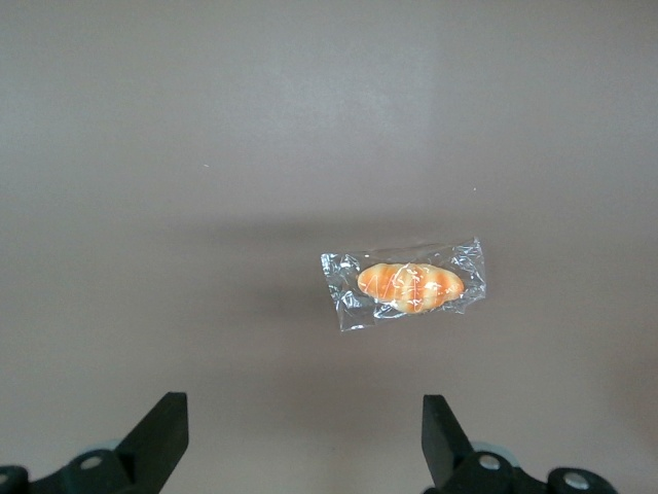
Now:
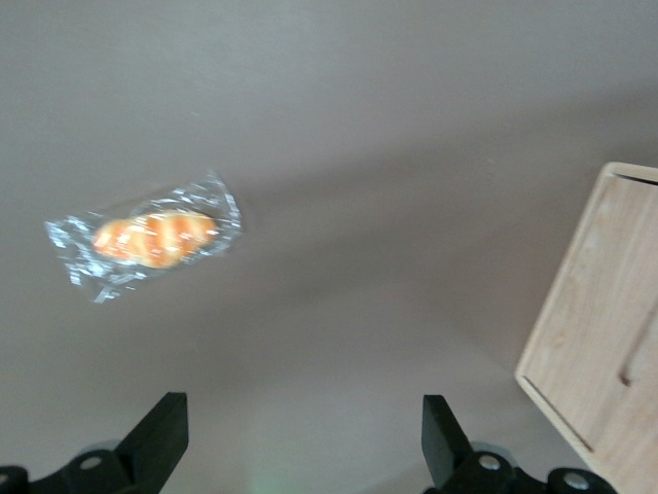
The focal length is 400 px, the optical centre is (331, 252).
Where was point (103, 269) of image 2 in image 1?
[358, 303]
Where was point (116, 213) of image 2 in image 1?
[386, 258]
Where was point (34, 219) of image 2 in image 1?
[316, 252]
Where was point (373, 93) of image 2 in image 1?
[632, 200]
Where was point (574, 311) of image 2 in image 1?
out of view
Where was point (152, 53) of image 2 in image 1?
[462, 136]
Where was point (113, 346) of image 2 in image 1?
[333, 372]
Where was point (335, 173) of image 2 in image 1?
[577, 261]
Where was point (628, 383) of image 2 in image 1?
out of view
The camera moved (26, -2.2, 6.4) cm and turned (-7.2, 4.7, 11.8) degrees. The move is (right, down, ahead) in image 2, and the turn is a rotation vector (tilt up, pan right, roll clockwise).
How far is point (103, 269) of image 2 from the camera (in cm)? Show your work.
Same point in image 1: (358, 303)
Lens distortion: small
Without the rotation = (358, 303) rotated by (7.2, -4.7, -11.8) degrees = (330, 250)
Parallax in x = 330 − 103 = 227 px
Pixels from centre = 330 − 331 = -1 px
Depth = (focal length × move right − pixels from centre × move ahead) ÷ parallax = (400 × 26 − (-1) × 6.4) ÷ 227 = (10400 − (-6.4)) ÷ 227 = 10406.4 ÷ 227 = 45.8 cm
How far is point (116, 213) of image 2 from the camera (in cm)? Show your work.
Same point in image 1: (386, 258)
Lens distortion: small
Without the rotation = (386, 258) rotated by (7.2, -4.7, -11.8) degrees = (348, 200)
Parallax in x = 348 − 116 = 232 px
Pixels from centre = 348 − 331 = 17 px
Depth = (focal length × move right − pixels from centre × move ahead) ÷ parallax = (400 × 26 − 17 × 6.4) ÷ 232 = (10400 − 108.8) ÷ 232 = 10291.2 ÷ 232 = 44.4 cm
